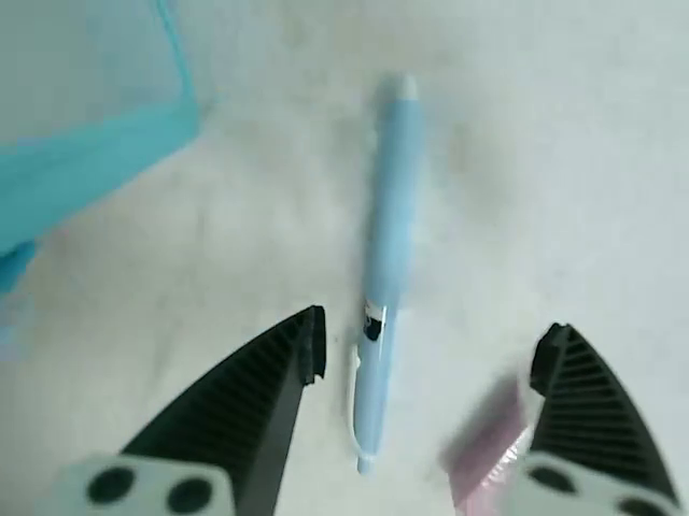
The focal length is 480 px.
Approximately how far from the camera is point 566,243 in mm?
169

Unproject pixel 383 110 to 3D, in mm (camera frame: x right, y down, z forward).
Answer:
(9, -46, 152)

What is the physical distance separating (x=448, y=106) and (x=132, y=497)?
130 mm

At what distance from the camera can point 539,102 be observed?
15.0 centimetres

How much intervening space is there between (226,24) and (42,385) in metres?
0.16

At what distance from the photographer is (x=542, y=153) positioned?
156 mm

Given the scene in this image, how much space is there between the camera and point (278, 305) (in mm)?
183

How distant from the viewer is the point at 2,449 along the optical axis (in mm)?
217

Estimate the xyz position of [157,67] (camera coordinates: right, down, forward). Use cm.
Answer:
(-6.0, -5.8, 14.8)

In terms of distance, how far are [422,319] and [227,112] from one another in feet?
0.33

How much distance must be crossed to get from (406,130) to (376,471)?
150 millimetres

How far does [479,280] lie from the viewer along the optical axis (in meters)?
0.18

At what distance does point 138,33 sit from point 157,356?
0.12 m

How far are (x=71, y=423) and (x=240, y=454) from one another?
0.17m

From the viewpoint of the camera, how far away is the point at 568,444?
8.5 centimetres

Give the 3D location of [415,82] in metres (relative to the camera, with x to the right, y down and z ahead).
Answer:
(0.018, -0.054, 0.148)

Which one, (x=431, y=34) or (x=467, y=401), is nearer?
(x=431, y=34)

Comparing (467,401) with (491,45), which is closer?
(491,45)

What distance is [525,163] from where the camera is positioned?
15.8 centimetres

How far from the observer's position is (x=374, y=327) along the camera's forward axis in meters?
0.18
